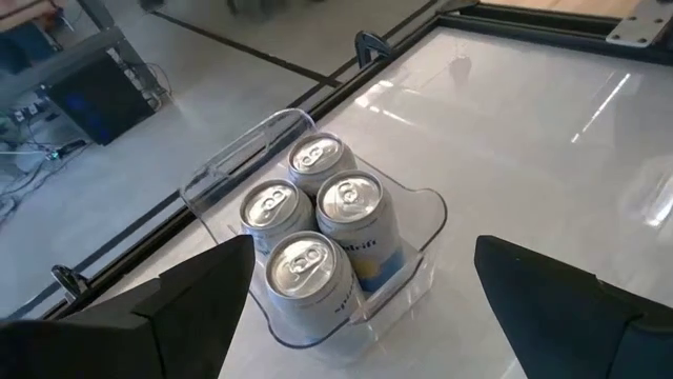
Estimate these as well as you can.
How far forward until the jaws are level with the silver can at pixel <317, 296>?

10.3 cm

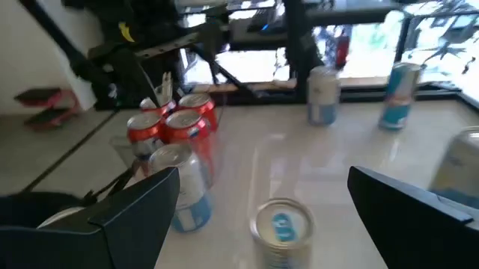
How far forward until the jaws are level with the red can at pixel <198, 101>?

33.1 cm

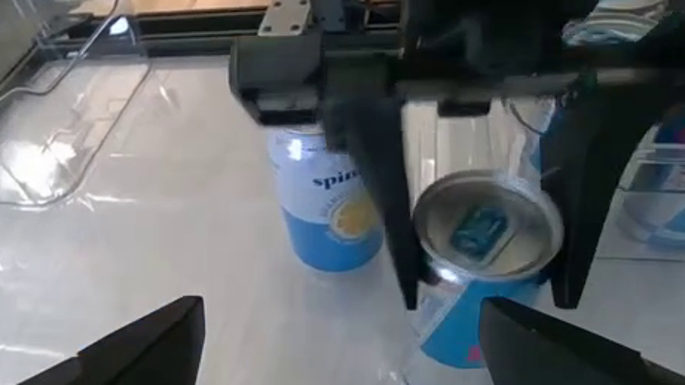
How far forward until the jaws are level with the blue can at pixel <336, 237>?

18.3 cm

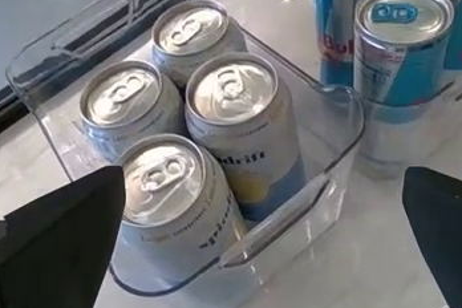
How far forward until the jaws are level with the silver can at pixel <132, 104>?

16.0 cm

